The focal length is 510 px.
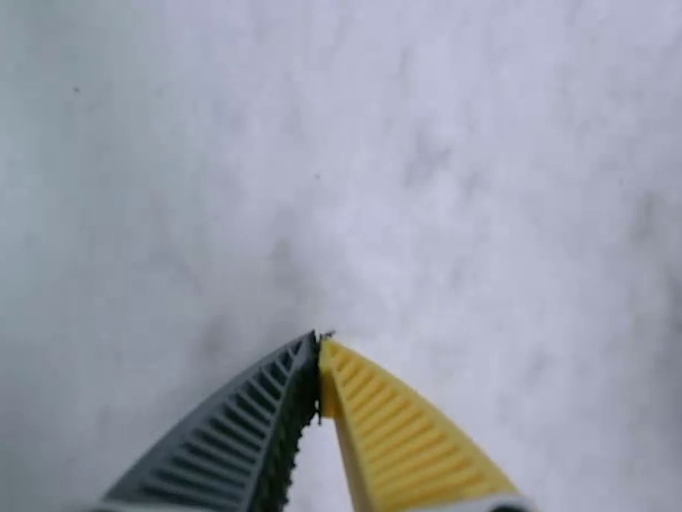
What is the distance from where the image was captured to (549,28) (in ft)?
0.397

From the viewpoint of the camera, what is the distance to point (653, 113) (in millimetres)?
121

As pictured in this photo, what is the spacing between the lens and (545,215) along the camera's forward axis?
0.125 m

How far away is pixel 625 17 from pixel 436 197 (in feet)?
0.194

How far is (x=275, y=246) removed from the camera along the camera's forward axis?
0.131 metres

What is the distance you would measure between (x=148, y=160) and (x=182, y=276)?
0.102 ft

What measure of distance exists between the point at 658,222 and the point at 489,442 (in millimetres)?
68

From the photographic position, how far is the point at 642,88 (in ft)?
0.395

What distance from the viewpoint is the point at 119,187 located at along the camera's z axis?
13.3 centimetres

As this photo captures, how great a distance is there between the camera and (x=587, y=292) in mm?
126

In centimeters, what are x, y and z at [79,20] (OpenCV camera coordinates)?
(-6.7, -6.0, 13.0)

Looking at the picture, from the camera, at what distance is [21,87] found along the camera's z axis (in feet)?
0.436

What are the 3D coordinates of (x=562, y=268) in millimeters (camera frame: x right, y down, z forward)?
(54, 3, 126)

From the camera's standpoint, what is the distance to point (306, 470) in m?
0.133

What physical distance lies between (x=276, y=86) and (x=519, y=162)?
62 millimetres

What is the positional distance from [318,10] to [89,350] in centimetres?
10.6

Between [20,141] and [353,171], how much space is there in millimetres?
88

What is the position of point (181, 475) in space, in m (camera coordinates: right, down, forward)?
(-0.026, 0.035, 0.083)
